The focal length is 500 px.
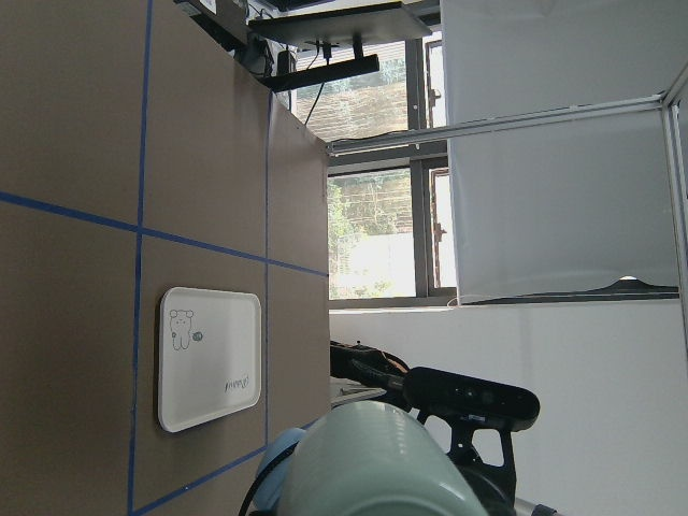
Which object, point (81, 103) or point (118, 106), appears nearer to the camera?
point (81, 103)

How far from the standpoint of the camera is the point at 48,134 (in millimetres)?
593

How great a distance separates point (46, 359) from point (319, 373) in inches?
34.10

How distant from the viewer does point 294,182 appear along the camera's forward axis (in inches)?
50.14

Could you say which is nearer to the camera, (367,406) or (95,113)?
(367,406)

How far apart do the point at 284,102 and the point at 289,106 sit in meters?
0.05

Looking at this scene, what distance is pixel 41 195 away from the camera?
0.58 metres

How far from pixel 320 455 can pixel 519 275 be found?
2.20 metres

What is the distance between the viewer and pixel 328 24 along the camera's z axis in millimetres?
1065

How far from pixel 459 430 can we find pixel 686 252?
1125 mm

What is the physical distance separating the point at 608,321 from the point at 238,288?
1699 mm

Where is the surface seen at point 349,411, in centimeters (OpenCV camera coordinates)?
(0.2, 6.2, 20.4)

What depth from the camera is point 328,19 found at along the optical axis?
1.04 metres

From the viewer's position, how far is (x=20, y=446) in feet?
1.76

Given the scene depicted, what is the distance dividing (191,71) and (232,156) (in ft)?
0.58

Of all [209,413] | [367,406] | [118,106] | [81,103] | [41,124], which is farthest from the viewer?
[209,413]

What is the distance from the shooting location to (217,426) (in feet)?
2.93

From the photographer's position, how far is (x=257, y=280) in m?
1.06

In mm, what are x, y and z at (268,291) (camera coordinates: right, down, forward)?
(-168, 71, 1108)

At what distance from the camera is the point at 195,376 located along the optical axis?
835mm

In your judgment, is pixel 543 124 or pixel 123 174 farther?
pixel 543 124

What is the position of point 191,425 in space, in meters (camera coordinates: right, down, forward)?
(-0.247, 0.269, 0.811)

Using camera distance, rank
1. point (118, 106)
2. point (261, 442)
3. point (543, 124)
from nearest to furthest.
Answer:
1. point (118, 106)
2. point (261, 442)
3. point (543, 124)
